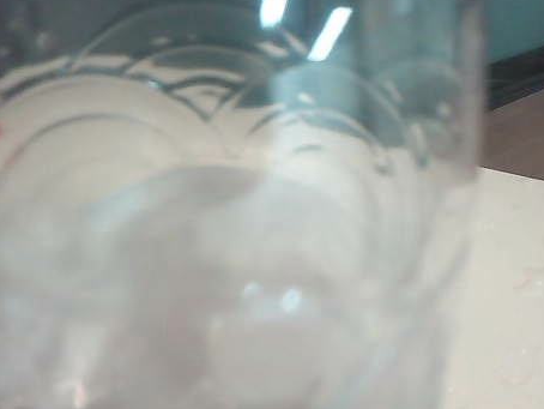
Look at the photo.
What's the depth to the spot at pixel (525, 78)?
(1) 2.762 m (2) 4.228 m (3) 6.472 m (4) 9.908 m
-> (1)
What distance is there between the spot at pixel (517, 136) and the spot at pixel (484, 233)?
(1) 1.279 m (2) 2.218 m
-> (2)
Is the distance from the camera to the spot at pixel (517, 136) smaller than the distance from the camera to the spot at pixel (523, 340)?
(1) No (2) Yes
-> (1)
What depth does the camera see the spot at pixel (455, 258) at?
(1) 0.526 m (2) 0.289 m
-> (2)
